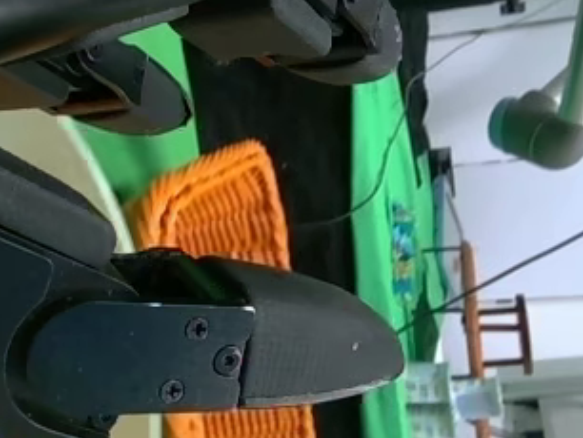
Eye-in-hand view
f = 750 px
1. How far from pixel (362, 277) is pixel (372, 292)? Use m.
0.022 m
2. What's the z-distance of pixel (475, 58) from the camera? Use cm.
186.5 cm
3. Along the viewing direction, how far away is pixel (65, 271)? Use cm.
10.5 cm
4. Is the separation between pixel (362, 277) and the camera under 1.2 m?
yes
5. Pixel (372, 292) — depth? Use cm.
91.5 cm
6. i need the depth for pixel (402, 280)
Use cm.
98.3 cm
